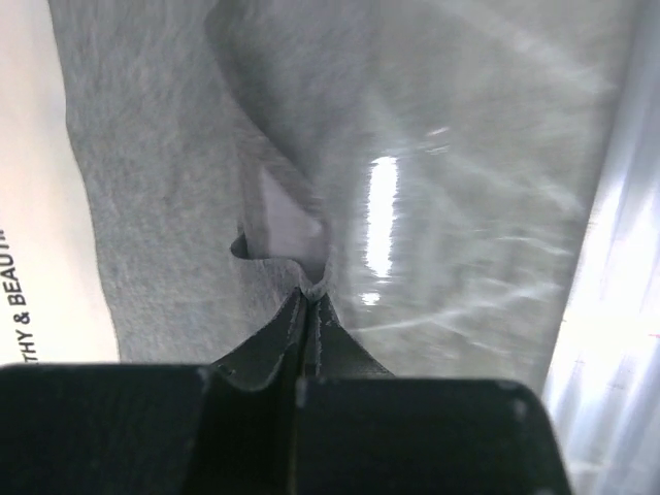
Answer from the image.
Query: How far is the grey underwear near 156,206 located from pixel 40,132?
Result: ~4.8 centimeters.
Query: How much is the distance from pixel 138,294 to pixel 480,89?
Result: ~16.9 centimeters.
Query: Judging by depth only, is pixel 603,292 nearer to the viewer than pixel 40,132? True or false?
Result: False.
